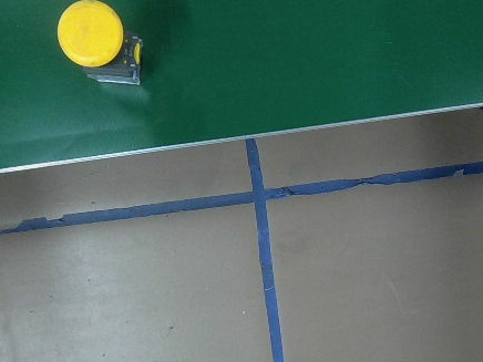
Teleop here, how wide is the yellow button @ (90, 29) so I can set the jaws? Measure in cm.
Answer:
4.0 cm.
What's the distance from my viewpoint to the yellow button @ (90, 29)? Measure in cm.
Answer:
31.7 cm.
